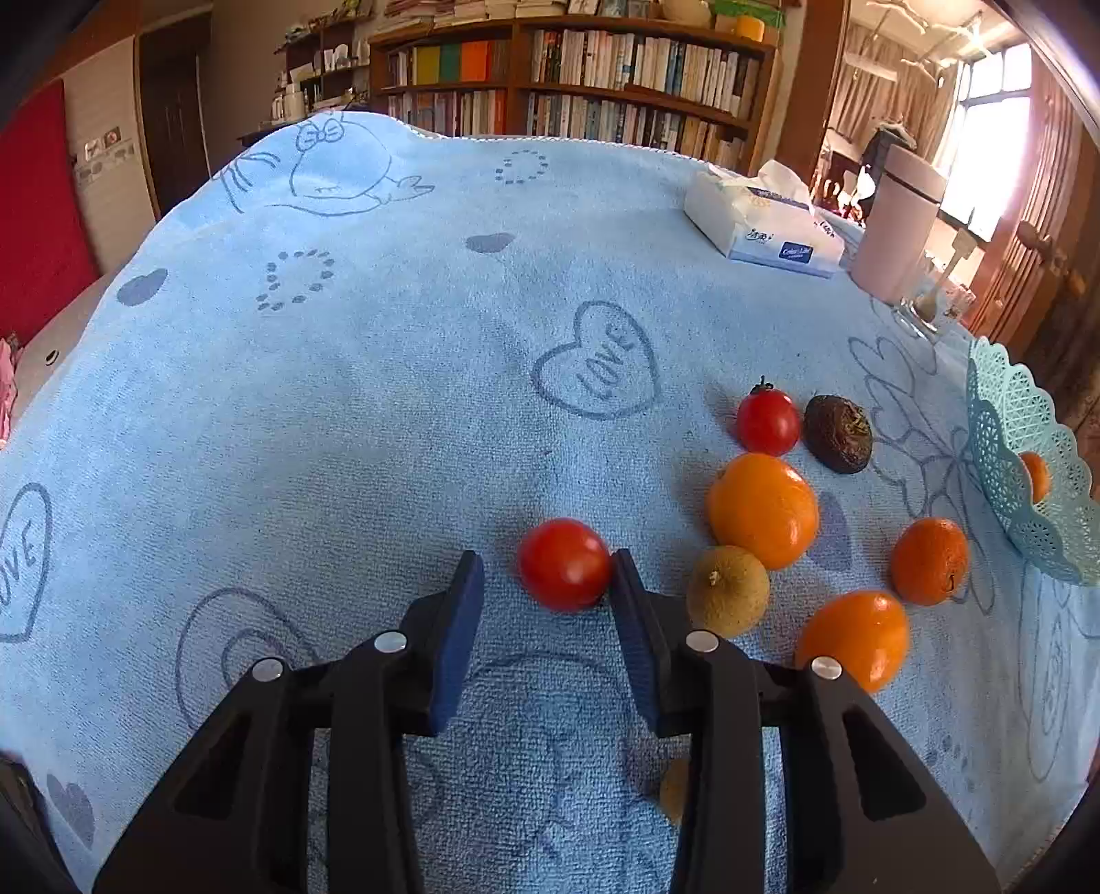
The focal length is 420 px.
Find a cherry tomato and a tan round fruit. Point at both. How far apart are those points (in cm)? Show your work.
Cherry tomato: at (564, 563), depth ~ 10.9 cm
Tan round fruit: at (727, 589), depth ~ 10.8 cm
Gap across the image ~ 4.7 cm
Depth gap = 10.9 - 10.8 = 0.1 cm
Distance = sqrt(gap across the image**2 + depth gap**2) = sqrt(4.7**2 + 0.1**2) = 4.7 cm
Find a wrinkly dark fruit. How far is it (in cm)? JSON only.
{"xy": [838, 432], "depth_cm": 15.7}
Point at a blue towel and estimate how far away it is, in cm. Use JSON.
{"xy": [343, 412], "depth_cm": 15.8}
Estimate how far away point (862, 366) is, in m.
0.21
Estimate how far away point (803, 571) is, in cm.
13.4
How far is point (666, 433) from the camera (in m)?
0.17
